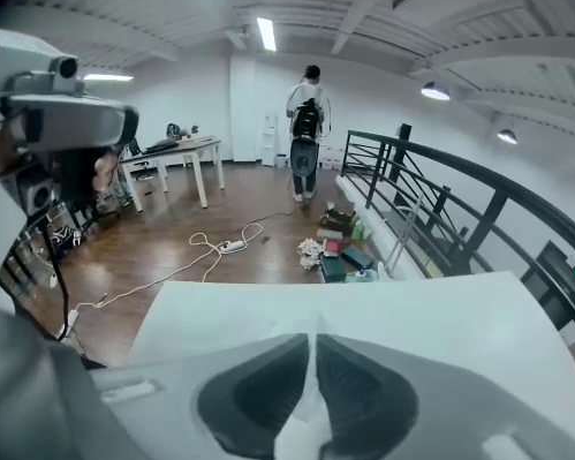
* **camera range to point (x=390, y=235):** 1.57 metres.
* **nearer item, point (x=425, y=110) vs point (x=305, y=302):** Point (x=305, y=302).
* **can see the person:** Yes.
